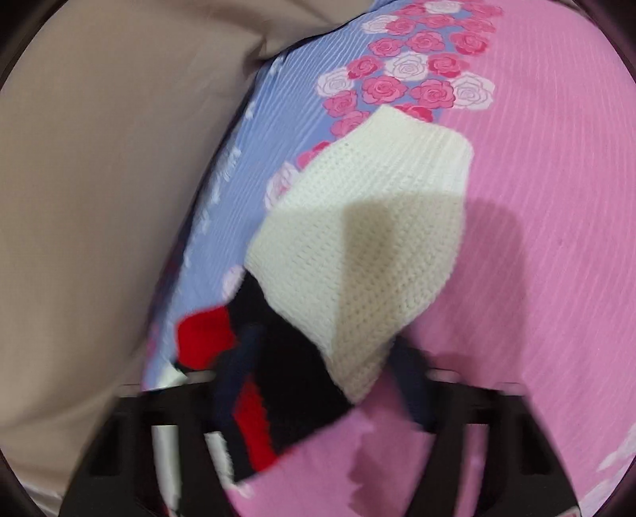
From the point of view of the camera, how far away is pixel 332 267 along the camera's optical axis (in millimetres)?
114

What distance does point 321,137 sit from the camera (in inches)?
5.55

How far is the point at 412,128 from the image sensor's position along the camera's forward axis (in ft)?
0.342

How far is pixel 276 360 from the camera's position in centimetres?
12.9

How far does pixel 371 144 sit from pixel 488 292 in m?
0.091

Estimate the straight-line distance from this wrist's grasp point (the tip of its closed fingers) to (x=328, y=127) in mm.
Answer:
125

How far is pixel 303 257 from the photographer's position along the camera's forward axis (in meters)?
0.123

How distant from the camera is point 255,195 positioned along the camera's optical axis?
6.83 inches

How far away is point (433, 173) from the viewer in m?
0.097

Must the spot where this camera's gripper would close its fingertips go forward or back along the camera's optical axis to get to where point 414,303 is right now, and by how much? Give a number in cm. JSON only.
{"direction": "back", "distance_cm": 3.6}

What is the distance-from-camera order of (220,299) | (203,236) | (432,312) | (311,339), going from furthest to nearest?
1. (203,236)
2. (220,299)
3. (311,339)
4. (432,312)

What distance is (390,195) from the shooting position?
0.105m

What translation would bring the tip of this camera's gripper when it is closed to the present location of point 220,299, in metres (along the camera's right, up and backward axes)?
(-0.081, 0.008, -0.057)

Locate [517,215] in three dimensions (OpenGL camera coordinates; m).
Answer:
(0.081, 0.020, -0.074)

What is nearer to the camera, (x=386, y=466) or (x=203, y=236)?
(x=386, y=466)

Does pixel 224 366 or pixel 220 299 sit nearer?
pixel 224 366

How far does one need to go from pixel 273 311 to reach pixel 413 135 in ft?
0.392

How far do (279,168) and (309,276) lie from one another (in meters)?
0.088

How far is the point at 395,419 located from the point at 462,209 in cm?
9.8

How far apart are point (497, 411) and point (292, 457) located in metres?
0.129

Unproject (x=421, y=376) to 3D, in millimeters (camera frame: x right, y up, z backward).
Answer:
(35, -38, -71)

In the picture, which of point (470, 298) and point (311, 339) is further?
point (311, 339)

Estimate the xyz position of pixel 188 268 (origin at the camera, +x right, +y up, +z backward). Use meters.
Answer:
(-0.142, -0.004, -0.238)

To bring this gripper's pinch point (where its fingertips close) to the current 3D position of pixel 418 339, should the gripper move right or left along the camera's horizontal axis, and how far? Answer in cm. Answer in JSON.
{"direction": "right", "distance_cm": 4.0}

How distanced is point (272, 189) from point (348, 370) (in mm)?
125

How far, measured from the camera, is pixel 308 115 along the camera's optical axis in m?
0.153

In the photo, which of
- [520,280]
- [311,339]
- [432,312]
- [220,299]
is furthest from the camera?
[220,299]
